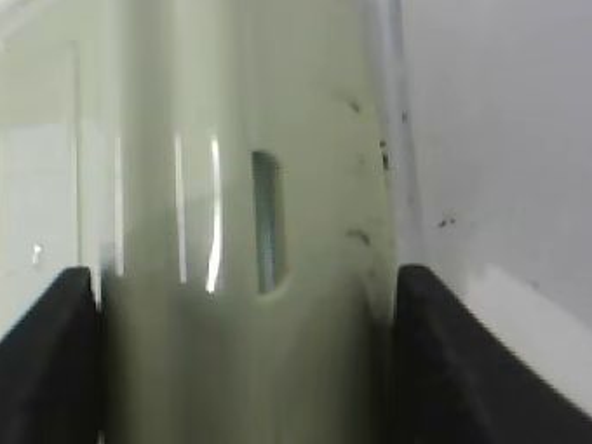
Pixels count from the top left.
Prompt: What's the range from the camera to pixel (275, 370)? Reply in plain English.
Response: 98 mm from the camera.

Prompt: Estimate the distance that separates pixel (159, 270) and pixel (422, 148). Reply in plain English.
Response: It's about 71 mm.

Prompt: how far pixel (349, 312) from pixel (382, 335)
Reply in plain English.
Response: Looks like 6 mm.

